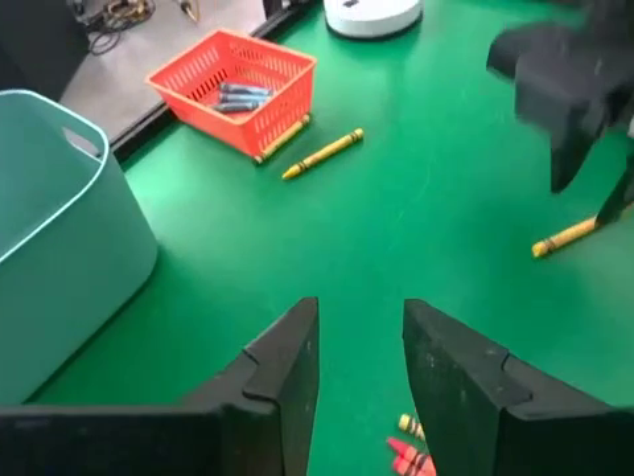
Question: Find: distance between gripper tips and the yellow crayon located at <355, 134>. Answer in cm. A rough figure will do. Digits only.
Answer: 34

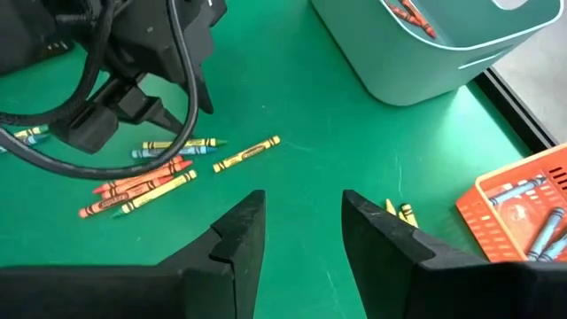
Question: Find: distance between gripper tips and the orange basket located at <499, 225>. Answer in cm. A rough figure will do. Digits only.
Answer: 24

